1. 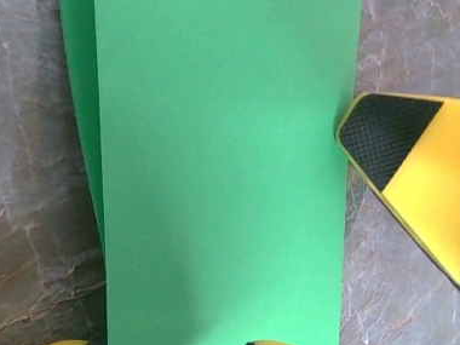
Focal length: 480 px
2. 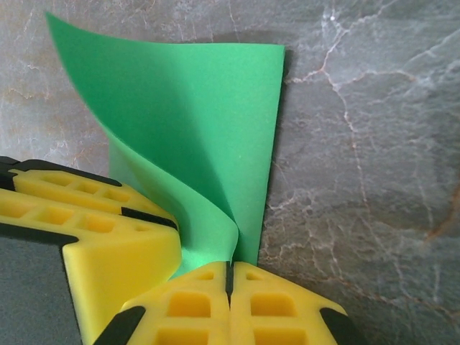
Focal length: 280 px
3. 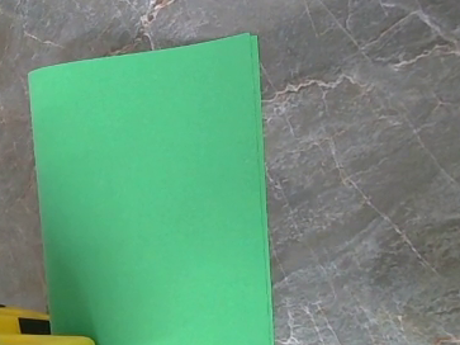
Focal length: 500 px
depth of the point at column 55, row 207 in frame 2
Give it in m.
0.087m
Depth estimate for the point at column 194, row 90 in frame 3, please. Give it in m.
0.152m
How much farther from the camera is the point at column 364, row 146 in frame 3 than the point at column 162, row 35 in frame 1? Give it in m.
0.029m
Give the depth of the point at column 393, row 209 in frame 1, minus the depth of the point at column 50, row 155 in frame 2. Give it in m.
-0.054m
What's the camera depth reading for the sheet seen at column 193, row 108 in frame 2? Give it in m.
0.091m
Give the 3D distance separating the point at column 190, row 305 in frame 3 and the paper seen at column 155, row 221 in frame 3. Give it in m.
0.029m
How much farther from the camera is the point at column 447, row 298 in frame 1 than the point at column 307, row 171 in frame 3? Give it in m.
0.111m
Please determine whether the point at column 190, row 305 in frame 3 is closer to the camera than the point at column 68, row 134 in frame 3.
yes
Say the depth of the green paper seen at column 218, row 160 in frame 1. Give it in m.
0.107m
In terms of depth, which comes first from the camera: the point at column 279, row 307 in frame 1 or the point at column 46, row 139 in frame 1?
the point at column 46, row 139 in frame 1
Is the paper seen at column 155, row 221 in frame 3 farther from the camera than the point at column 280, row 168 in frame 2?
yes
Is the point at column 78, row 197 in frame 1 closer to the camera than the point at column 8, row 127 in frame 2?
yes
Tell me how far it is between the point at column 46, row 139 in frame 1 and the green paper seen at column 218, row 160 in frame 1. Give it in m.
0.039m
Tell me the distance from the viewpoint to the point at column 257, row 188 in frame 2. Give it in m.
0.082m
